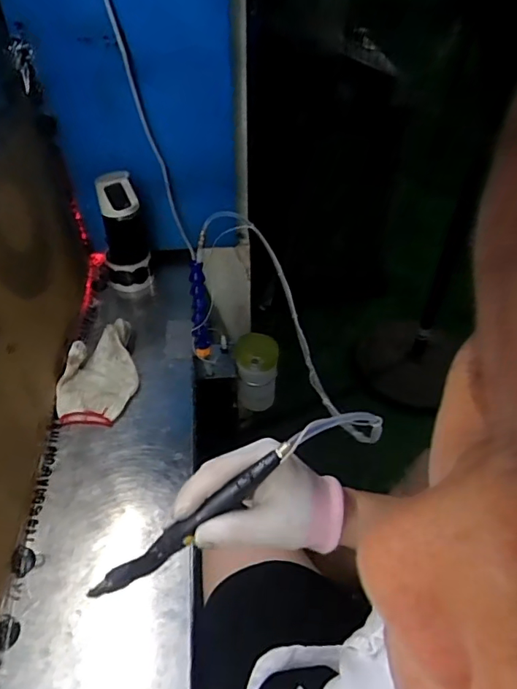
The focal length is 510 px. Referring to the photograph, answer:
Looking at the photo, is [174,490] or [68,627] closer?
[68,627]

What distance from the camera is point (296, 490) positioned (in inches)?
14.20

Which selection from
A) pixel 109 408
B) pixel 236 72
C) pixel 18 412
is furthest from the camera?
pixel 236 72

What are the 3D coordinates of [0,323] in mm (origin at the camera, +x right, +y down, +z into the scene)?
(-303, -24, 595)

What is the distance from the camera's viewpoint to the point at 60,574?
56.5cm

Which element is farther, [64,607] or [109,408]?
[109,408]

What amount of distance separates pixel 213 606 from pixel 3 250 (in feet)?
1.609

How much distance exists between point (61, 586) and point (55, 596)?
11mm

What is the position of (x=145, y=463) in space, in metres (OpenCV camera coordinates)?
(-0.150, 0.157, 0.674)

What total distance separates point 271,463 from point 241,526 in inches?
1.80

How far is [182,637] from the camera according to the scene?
52.9 cm

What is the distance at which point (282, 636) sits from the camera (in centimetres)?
55.3

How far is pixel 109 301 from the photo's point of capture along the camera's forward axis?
3.015ft

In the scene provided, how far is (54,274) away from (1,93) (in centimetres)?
25.2

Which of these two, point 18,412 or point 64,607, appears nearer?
point 64,607

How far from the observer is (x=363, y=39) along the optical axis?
1.946 metres

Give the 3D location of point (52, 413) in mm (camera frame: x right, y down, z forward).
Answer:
(-291, 97, 715)

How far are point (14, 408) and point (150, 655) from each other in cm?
32.0

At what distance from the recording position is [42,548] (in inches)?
23.14

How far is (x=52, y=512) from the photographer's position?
0.619 m

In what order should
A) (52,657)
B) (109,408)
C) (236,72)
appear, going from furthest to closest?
(236,72) → (109,408) → (52,657)

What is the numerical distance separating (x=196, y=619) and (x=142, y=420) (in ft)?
0.900

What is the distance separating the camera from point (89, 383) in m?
0.754
